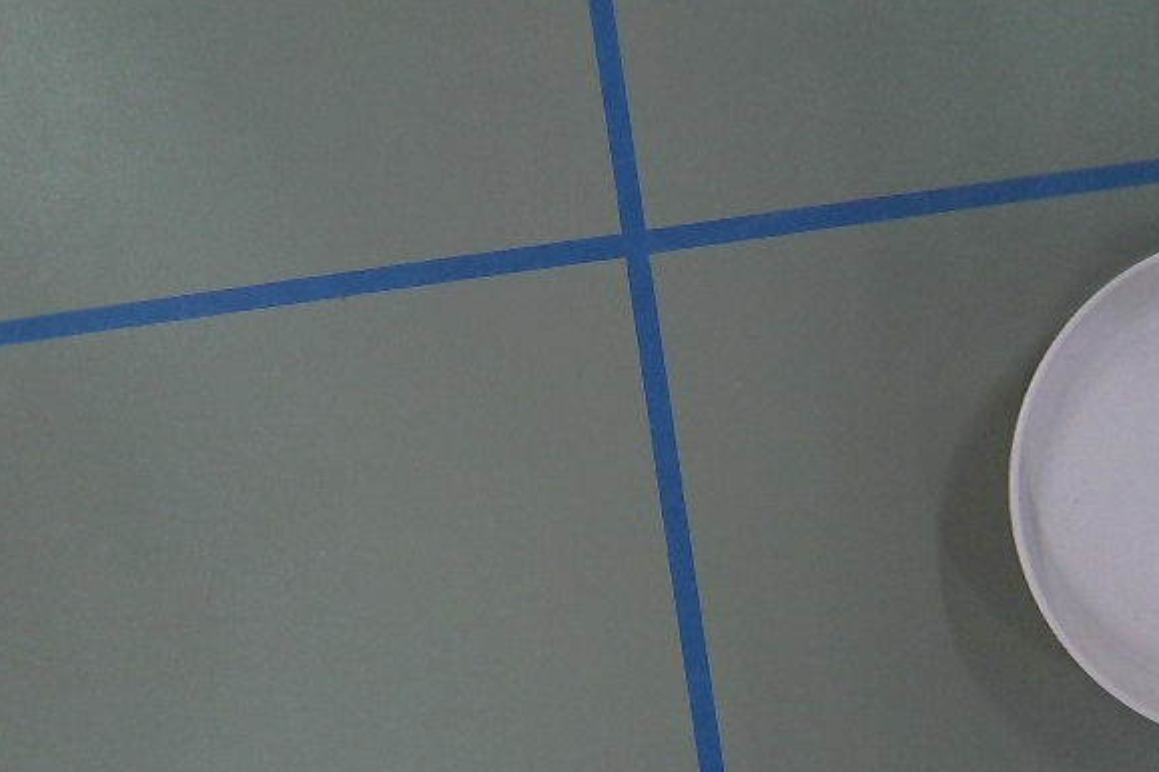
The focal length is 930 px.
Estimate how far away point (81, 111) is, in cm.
38.6
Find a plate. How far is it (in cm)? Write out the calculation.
Location: (1129, 426)
Edge pixels: (1126, 271), (1126, 704)
Apparent size = 704 − 271 = 433 px
Actual size ≈ 16.6 cm
Depth = focal length × actual size / apparent size = 930 × 16.6 / 433 = 35.7 cm
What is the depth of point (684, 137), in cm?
38.7
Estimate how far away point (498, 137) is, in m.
0.386
